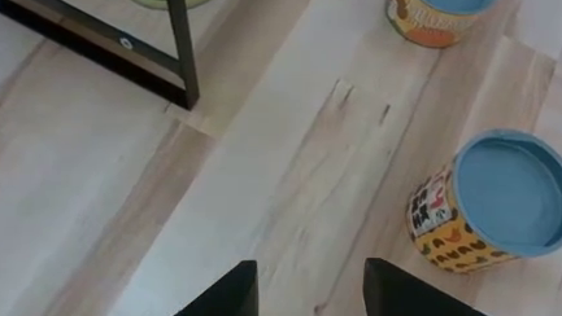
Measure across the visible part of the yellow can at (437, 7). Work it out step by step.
Real size ≈ 6.5 cm
Edges: (386, 7), (488, 7)
Size in the image = 488 − 386 = 102 px
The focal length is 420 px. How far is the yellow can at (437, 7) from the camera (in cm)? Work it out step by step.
Distance from the camera = focal length × real size ÷ size in the image = 420 × 6.5 ÷ 102 = 26.8 cm
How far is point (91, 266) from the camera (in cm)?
22.4
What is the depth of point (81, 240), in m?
0.228
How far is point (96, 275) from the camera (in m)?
0.223
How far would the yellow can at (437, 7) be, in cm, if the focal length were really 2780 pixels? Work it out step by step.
Distance from the camera = focal length × real size ÷ size in the image = 2780 × 6.5 ÷ 102 = 177.2 cm
